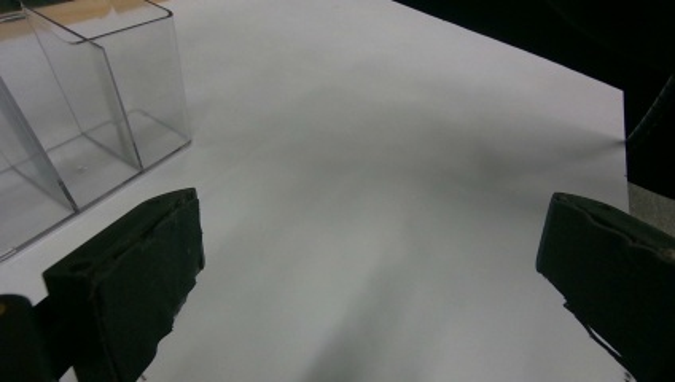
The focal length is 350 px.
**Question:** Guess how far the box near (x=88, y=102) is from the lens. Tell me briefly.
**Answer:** 16.4cm from the camera.

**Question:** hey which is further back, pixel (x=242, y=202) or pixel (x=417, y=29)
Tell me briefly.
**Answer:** Pixel (x=417, y=29) is deeper.

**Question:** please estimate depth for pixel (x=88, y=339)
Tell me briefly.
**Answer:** Depth: 5.8cm.

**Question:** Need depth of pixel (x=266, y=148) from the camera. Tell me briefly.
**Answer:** The camera is 25.2cm from pixel (x=266, y=148).

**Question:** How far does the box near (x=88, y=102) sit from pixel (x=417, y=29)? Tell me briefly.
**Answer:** They're about 41.4cm apart.

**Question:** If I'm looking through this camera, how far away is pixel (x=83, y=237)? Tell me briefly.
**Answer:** Estimated at 18.1cm.

